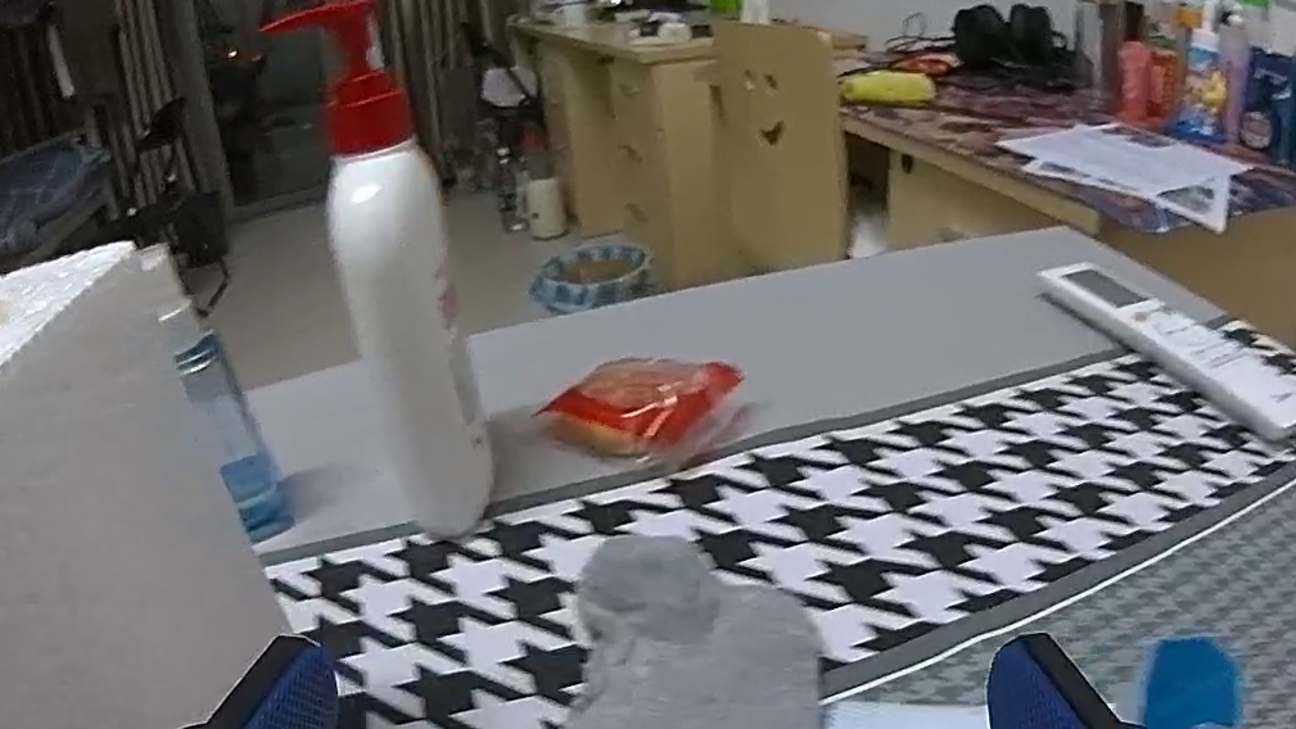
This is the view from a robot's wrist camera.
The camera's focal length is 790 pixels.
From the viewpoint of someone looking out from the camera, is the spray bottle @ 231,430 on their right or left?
left
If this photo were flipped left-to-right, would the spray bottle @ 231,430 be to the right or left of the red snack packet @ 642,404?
right
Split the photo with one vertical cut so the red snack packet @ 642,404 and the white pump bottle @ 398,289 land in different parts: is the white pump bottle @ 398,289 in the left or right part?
left
